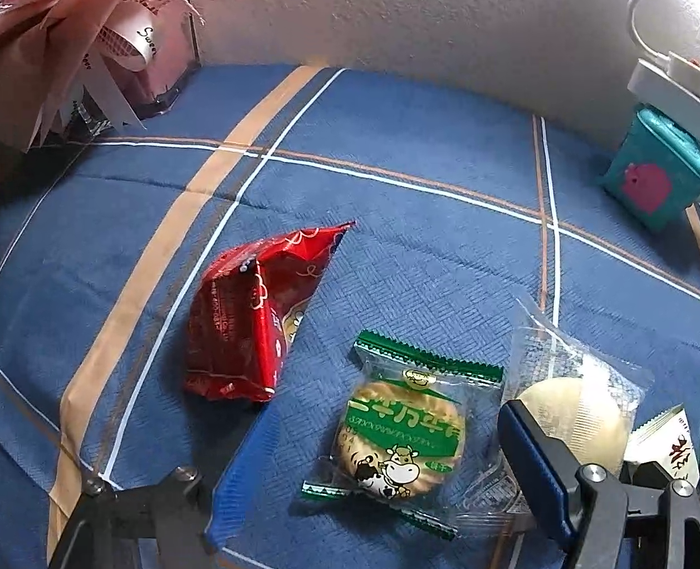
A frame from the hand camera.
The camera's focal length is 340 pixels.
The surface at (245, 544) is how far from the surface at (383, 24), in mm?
384
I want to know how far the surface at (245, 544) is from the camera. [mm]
111
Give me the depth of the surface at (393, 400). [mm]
127
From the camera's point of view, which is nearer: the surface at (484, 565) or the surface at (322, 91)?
surface at (484, 565)
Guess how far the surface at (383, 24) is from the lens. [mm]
249
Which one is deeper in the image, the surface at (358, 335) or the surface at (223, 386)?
surface at (358, 335)
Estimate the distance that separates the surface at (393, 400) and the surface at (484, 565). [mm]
91
